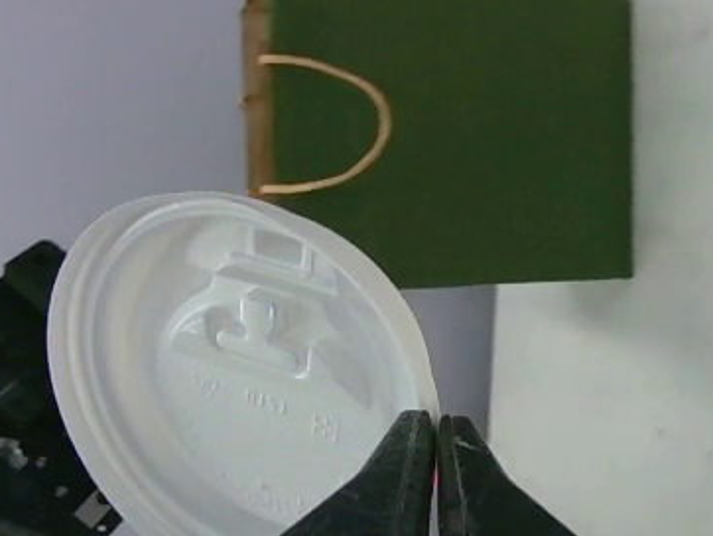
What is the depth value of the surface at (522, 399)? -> ~29.3 inches.
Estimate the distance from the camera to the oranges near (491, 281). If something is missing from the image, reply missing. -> missing
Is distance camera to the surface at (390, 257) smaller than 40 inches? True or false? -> True.
